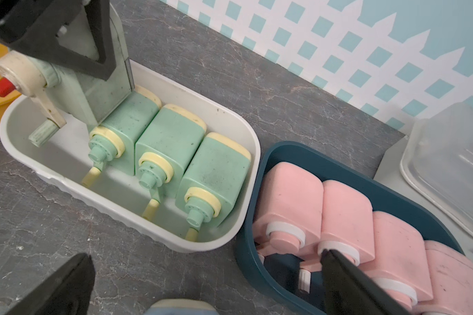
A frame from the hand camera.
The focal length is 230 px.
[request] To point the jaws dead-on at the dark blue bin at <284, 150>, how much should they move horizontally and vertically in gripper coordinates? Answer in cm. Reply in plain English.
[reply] Aligning the claw with the dark blue bin at <284, 150> in the tool frame takes 10 centimetres to the right and 5 centimetres down.
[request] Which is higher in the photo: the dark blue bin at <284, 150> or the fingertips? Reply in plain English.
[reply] The dark blue bin at <284, 150> is higher in the photo.
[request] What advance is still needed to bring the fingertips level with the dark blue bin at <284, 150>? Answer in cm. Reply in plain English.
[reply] The axial distance from the jaws to the dark blue bin at <284, 150> is 19 centimetres.
